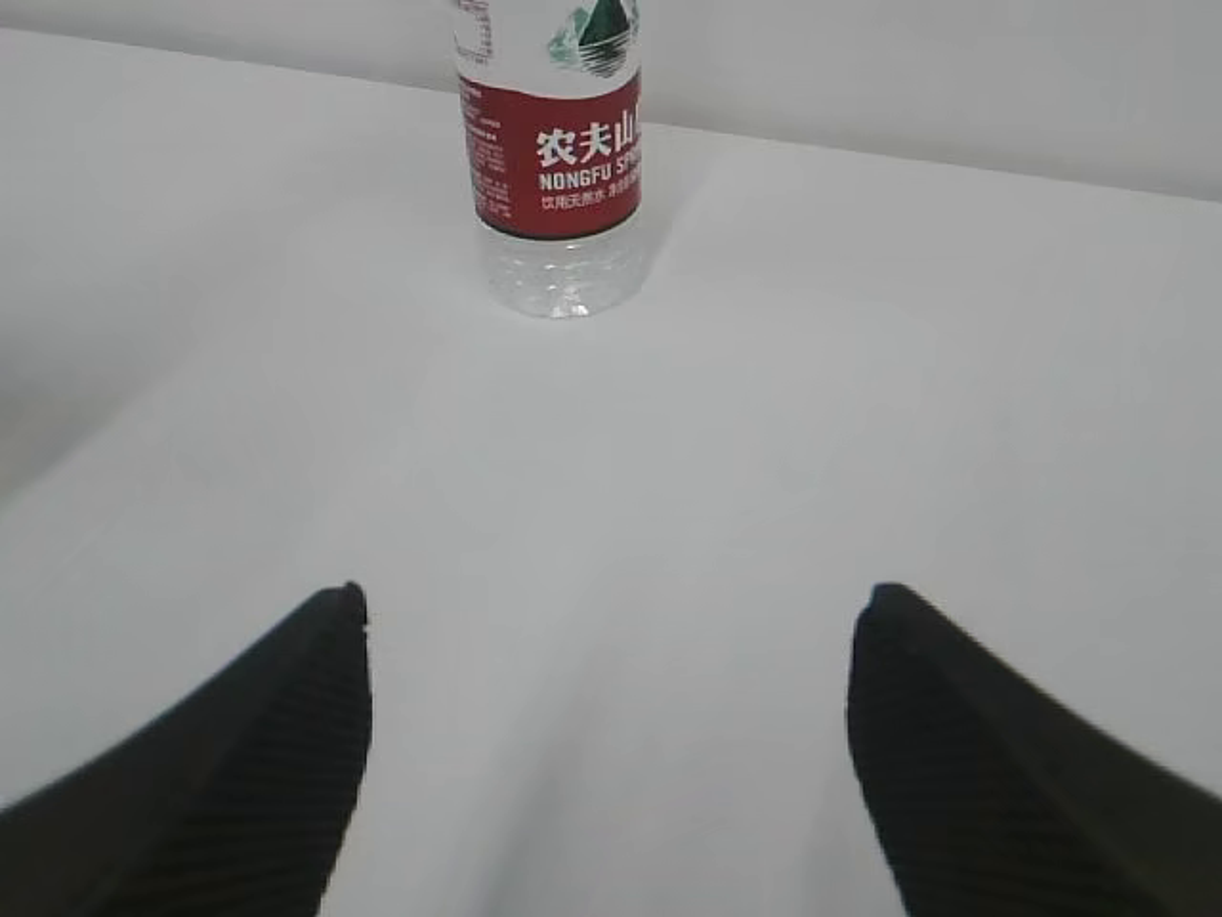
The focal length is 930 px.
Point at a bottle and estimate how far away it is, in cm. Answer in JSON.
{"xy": [548, 71], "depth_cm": 29.4}
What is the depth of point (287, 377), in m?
0.33
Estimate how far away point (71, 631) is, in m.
0.25
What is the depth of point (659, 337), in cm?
34.4
